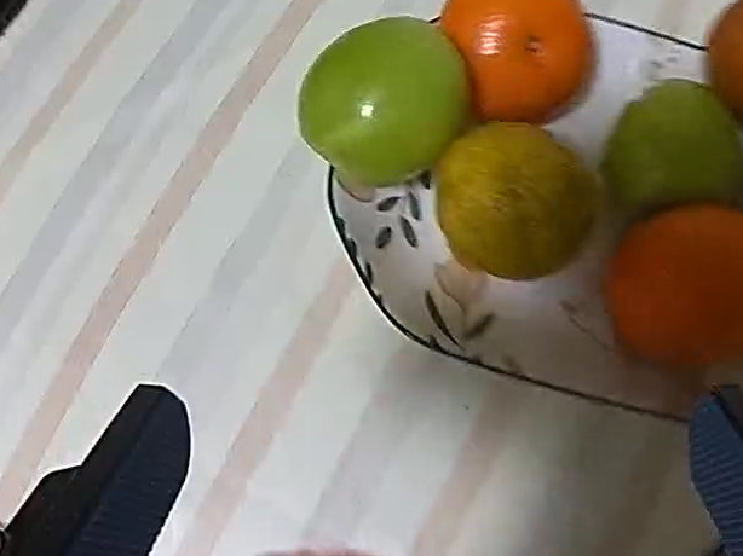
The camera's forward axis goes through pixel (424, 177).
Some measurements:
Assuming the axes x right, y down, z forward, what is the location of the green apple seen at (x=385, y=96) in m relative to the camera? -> [-0.016, -0.031, 0.242]
